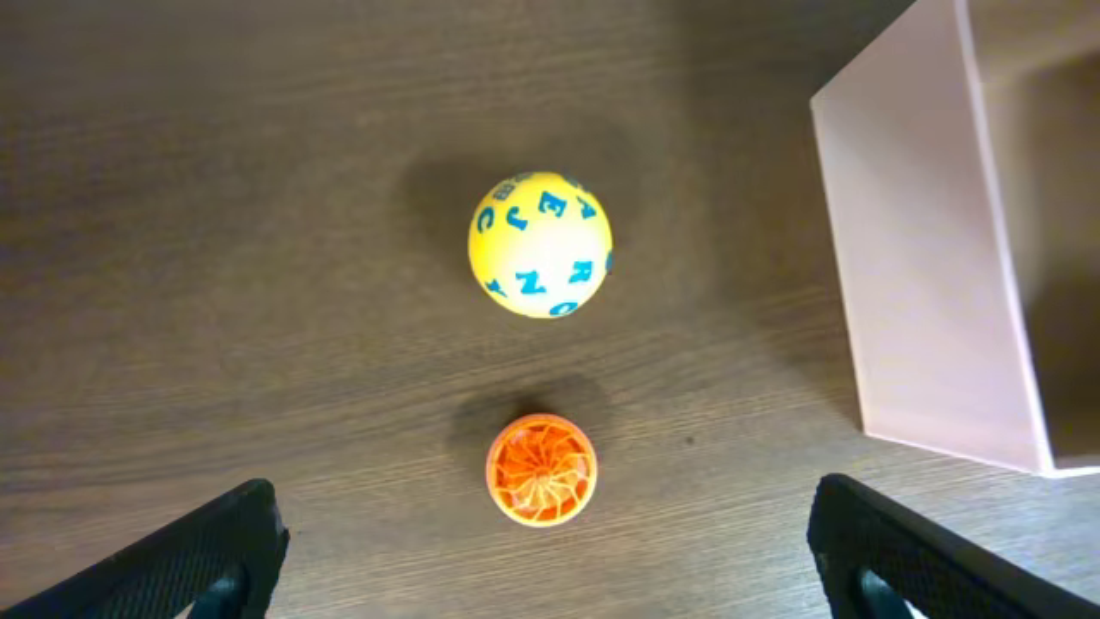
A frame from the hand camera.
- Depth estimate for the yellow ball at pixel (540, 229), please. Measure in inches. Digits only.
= 9.1
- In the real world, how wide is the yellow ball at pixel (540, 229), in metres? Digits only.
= 0.061
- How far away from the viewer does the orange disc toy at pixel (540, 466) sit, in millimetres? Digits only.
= 255
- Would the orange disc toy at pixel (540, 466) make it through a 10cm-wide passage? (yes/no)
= yes
